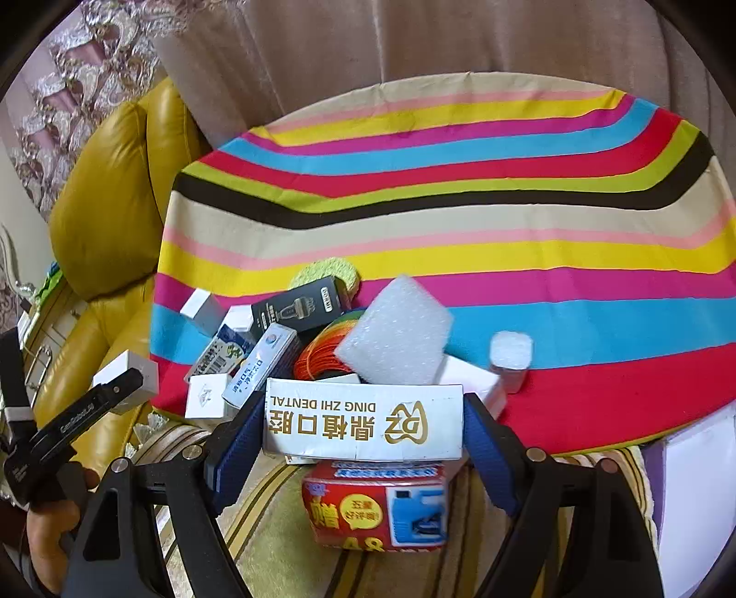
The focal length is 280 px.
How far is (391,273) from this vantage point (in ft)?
0.939

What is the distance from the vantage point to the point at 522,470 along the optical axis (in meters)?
0.063

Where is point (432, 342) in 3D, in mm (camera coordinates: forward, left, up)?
(149, -37, -14)

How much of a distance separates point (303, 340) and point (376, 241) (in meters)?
0.162

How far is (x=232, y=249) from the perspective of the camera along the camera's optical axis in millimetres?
373

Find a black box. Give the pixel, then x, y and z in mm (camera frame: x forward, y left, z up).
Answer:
(299, 308), at (227, 52, 7)

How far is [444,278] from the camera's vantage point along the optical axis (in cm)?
26.1

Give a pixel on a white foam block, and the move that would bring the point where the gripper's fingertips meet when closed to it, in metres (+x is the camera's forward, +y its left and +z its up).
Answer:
(395, 340), offset (0.014, -0.015, 0.025)

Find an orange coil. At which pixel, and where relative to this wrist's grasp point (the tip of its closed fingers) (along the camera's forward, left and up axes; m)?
(318, 359), offset (0.047, 0.030, 0.010)

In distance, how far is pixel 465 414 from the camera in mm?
100

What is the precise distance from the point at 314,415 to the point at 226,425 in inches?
1.30

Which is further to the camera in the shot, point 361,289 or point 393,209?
point 393,209

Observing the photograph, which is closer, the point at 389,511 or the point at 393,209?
the point at 389,511

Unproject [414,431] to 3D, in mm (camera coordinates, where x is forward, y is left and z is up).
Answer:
(99, -19, -42)

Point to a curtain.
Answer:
(414,41)

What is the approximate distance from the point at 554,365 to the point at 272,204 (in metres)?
0.427

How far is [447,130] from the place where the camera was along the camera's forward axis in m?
0.432

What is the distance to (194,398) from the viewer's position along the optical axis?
0.650 feet

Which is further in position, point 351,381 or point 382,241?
point 382,241

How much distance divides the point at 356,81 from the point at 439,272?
1.547ft

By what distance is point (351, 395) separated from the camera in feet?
0.337

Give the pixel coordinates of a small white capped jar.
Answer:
(511, 359)
